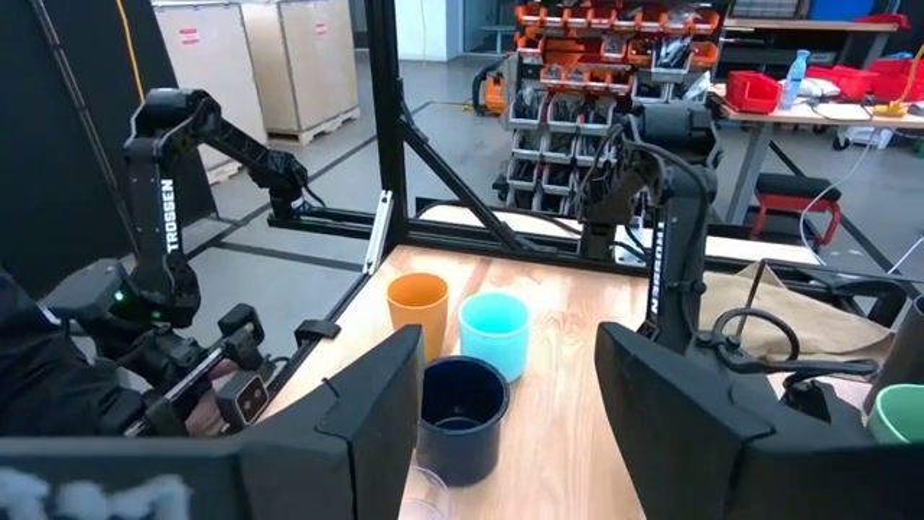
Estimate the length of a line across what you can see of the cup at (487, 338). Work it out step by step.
Physical span ~ 7.8 cm
Edge pixels: (461, 338), (529, 338)
Span in the image = 529 - 461 = 68 px
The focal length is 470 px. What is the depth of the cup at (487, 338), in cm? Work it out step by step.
Distance from the camera = focal length * physical span / span in the image = 470 * 7.8 / 68 = 53.9 cm
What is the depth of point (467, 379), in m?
0.491
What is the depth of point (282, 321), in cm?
204.8
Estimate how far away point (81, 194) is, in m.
2.061
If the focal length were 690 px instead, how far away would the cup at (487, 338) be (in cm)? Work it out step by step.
Distance from the camera = focal length * physical span / span in the image = 690 * 7.8 / 68 = 79.1 cm
